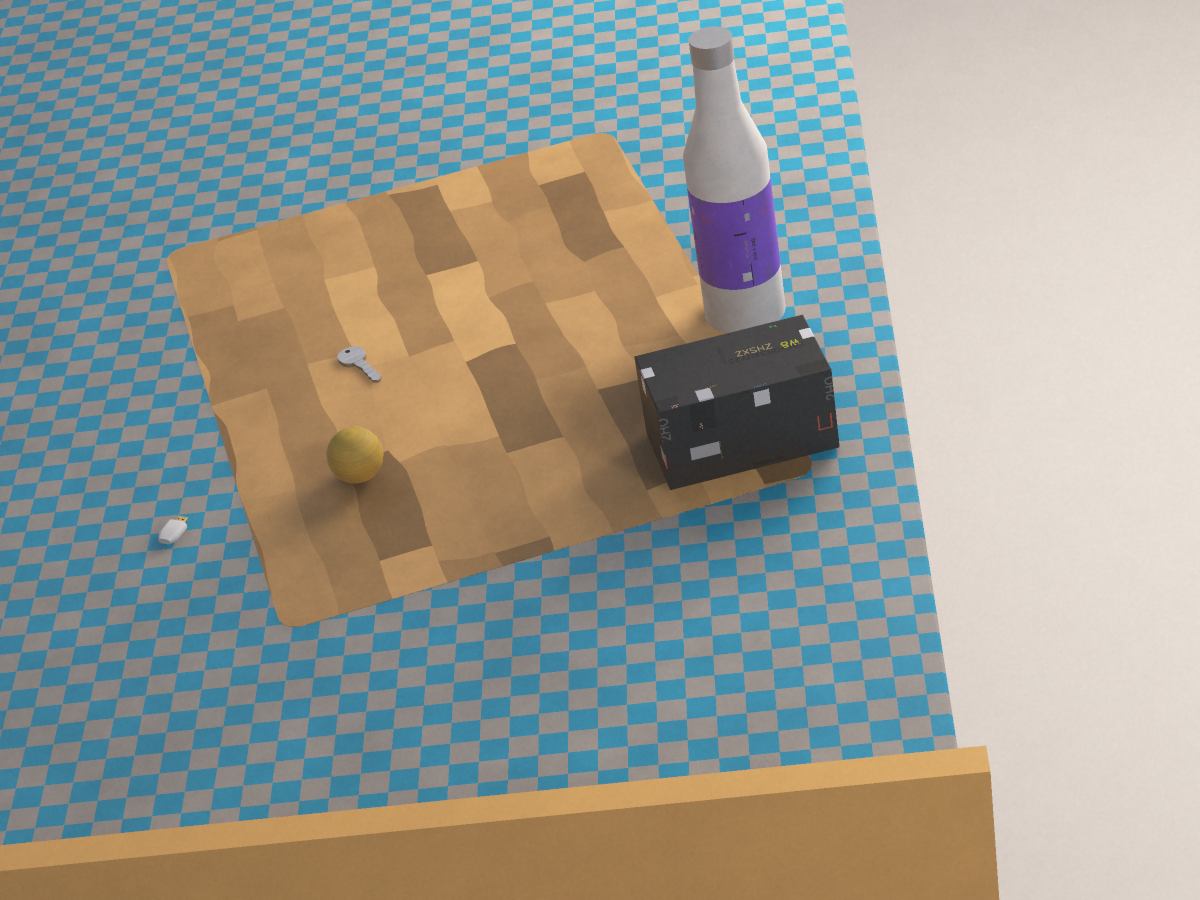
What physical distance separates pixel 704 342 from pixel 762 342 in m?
0.040

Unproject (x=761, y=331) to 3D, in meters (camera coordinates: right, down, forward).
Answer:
(0.111, -0.081, 1.861)

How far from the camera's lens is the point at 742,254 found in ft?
6.350

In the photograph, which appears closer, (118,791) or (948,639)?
(118,791)

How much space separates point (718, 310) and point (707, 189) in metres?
0.106

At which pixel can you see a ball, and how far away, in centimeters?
(354, 455), 187.6 centimeters

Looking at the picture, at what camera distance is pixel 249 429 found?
1971 mm

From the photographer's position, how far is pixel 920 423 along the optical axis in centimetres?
297.1

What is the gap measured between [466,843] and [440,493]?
0.433 meters

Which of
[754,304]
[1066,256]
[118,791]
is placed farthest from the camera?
[1066,256]

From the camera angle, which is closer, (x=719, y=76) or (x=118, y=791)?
(x=118, y=791)

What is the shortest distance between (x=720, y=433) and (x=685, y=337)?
0.174 meters

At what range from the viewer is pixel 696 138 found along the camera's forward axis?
1.896 meters

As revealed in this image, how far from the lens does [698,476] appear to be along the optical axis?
184.6 centimetres

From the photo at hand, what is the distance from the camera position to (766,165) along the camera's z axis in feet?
6.277

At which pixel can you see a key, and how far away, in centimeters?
(358, 361), 201.4 centimeters

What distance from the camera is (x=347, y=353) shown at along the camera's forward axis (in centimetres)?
202.3

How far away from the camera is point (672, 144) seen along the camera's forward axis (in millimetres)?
2199

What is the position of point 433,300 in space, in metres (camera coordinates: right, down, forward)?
(-0.127, -0.114, 2.069)
